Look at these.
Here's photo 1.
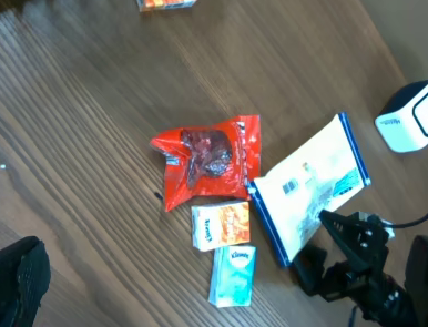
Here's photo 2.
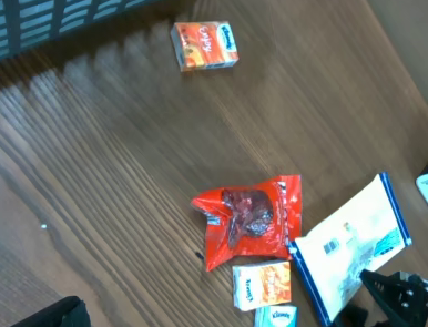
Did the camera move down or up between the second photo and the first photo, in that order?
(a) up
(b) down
(b) down
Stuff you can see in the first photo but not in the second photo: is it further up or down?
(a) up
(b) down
(b) down
